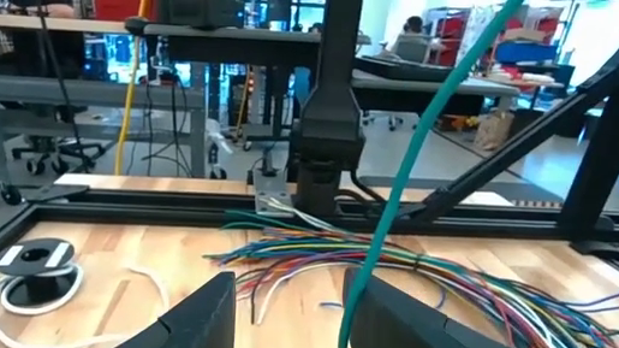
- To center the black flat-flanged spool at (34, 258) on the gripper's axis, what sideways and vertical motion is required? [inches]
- Move the gripper 8.9 inches left and 4.1 inches down.
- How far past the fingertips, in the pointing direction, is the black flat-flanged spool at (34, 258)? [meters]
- 0.239 meters.
